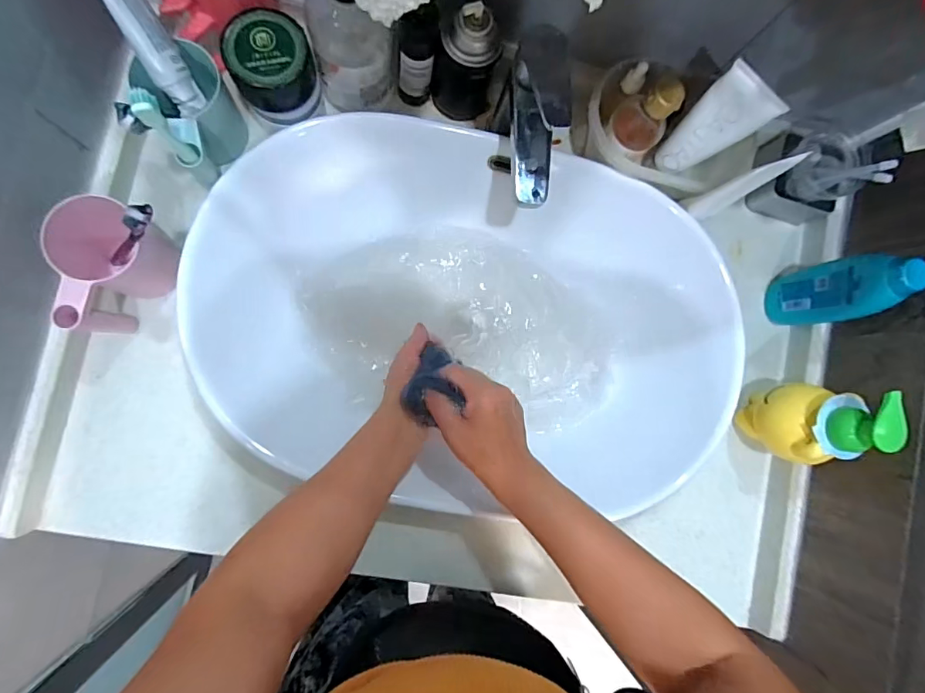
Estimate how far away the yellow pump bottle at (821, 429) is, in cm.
49.6
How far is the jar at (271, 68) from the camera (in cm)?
45.8
